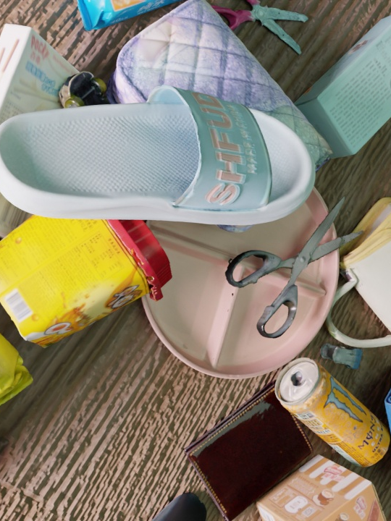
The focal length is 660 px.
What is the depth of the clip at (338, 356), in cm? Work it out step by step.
Edge pixels: (319, 353), (361, 359)
Actual span parallel to the image plane ~ 4.7 cm
Span in pixels = sqrt((361 - 319)**2 + (359 - 353)**2) = 42 px
Distance = focal length * actual span / span in pixels = 660 * 4.7 / 42 = 73.9 cm
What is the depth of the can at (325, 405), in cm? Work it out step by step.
Edge pixels: (283, 368), (382, 458)
Actual span parallel to the image plane ~ 14.4 cm
Span in pixels = sqrt((382 - 283)**2 + (458 - 368)**2) = 134 px
Distance = focal length * actual span / span in pixels = 660 * 14.4 / 134 = 70.9 cm
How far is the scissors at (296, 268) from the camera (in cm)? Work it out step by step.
Edge pixels: (226, 269), (341, 207)
Actual span parallel to the image plane ~ 13.5 cm
Span in pixels = sqrt((341 - 226)**2 + (269 - 207)**2) = 131 px
Distance = focal length * actual span / span in pixels = 660 * 13.5 / 131 = 68.0 cm
